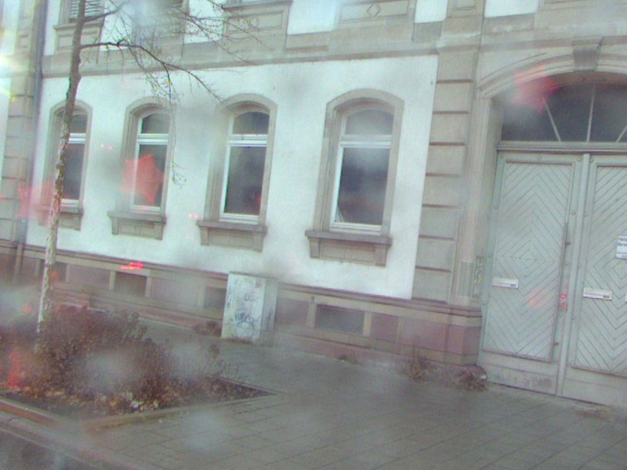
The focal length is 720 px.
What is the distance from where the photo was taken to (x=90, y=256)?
1460 cm

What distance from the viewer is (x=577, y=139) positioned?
9432 millimetres

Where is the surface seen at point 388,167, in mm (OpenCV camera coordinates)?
(1138, -973, 10835)

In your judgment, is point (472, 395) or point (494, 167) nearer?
point (472, 395)

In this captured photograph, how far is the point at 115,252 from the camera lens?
1424 cm

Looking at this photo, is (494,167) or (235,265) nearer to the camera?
(494,167)

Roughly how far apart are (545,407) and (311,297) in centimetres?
417

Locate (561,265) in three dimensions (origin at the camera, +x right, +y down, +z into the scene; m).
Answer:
(3.31, 0.39, 9.36)

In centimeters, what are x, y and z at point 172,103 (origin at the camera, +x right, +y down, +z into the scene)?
(-252, -228, 1357)

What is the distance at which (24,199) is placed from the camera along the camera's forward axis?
16.0 m

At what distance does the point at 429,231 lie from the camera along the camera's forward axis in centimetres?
1002

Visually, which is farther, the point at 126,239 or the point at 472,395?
the point at 126,239

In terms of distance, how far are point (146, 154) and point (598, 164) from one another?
8.32 metres

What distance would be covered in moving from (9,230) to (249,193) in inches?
247

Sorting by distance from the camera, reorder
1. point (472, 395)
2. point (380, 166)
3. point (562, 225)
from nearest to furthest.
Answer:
point (472, 395)
point (562, 225)
point (380, 166)

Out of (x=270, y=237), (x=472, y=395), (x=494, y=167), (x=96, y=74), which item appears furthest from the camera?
(x=96, y=74)

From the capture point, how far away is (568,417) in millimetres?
8302

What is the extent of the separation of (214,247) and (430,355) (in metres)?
4.57

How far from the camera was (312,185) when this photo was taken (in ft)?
37.7

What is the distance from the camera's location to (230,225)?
12.2 metres

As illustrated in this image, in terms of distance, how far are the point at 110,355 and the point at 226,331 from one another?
13.5 ft

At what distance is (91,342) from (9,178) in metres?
10.1

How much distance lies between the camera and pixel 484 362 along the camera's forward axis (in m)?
9.89
